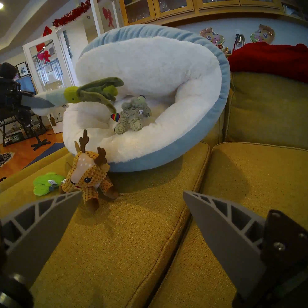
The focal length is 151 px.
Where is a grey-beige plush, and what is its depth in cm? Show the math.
Pixel: (133, 116)
Endpoints: (118, 122), (149, 107)
Size in the image = sqrt((149 - 118)^2 + (122 - 107)^2) = 34 px
True size ≈ 9.0 cm
Distance from the camera = focal length * true size / size in the image = 151 * 9.0 / 34 = 40.0 cm
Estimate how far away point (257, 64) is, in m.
0.39
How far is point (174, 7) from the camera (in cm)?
129.1
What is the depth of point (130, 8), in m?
1.50
